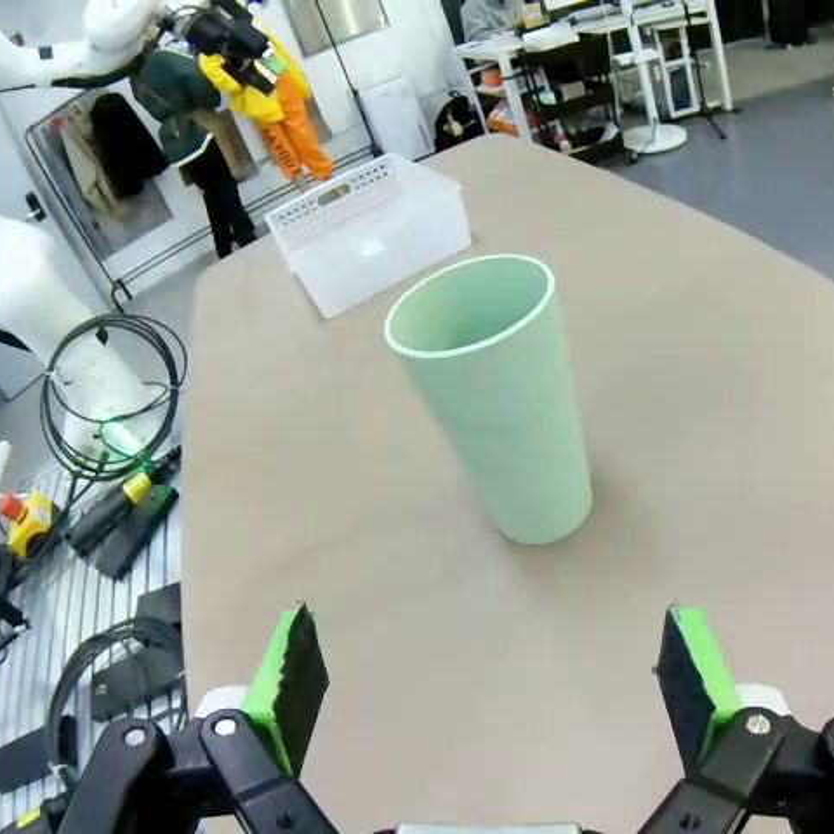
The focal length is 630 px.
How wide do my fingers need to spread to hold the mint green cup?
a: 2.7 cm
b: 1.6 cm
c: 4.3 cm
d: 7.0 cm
d: 7.0 cm
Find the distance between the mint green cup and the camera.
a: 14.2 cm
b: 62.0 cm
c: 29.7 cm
c: 29.7 cm
